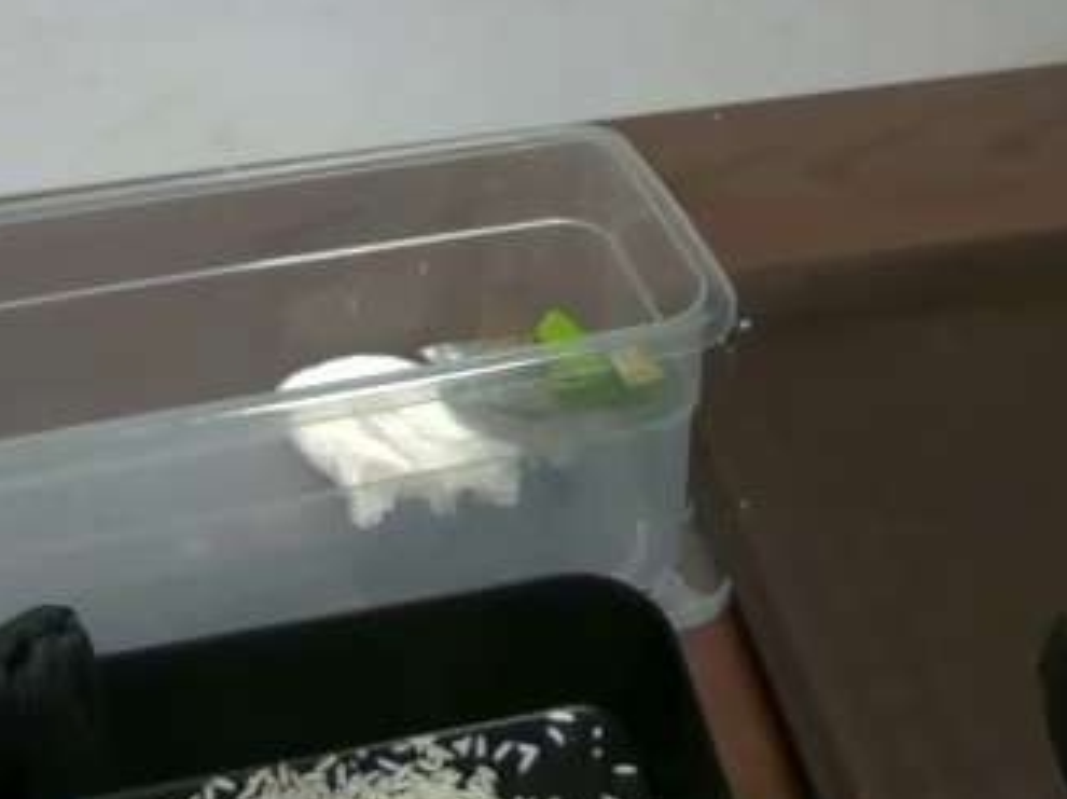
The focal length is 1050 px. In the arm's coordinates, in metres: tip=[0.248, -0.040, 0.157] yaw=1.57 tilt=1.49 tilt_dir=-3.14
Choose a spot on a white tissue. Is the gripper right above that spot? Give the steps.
White tissue: pixel (412, 451)
Where the gripper would land: below the picture
Error right in the picture ≈ -0.041 m
Error up in the picture ≈ 0.138 m
Picture right, in the arm's axes = (cos(yaw), sin(yaw)) = (cos(1.57), sin(1.57)) = (0.001, 1.000)
Picture up, in the arm's axes = (-sin(yaw), cos(yaw)) = (-1.000, 0.001)
Move = error right * picture right + error up * picture up = -0.041 * (0.001, 1.000) + 0.138 * (-1.000, 0.001) = (-0.138, -0.041) m
Target = tip + move = (0.248, -0.040) + (-0.138, -0.041) = (0.110, -0.081) m
Distance to move = sqrt((-0.138)^2 + (-0.041)^2) = 0.144 m
Lined up (within 0.02 m)? 0.144 >= 0.02, so no
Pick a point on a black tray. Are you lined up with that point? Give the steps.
Black tray: pixel (447, 671)
Where the gripper would land: below the picture
Error right in the picture ≈ -0.035 m
Error up in the picture ≈ 0.116 m
Picture right, in the arm's axes = (cos(yaw), sin(yaw)) = (cos(1.57), sin(1.57)) = (0.001, 1.000)
Picture up, in the arm's axes = (-sin(yaw), cos(yaw)) = (-1.000, 0.001)
Move = error right * picture right + error up * picture up = -0.035 * (0.001, 1.000) + 0.116 * (-1.000, 0.001) = (-0.116, -0.035) m
Target = tip + move = (0.248, -0.040) + (-0.116, -0.035) = (0.132, -0.075) m
Distance to move = sqrt((-0.116)^2 + (-0.035)^2) = 0.121 m
Lined up (within 0.02 m)? 0.121 >= 0.02, so no
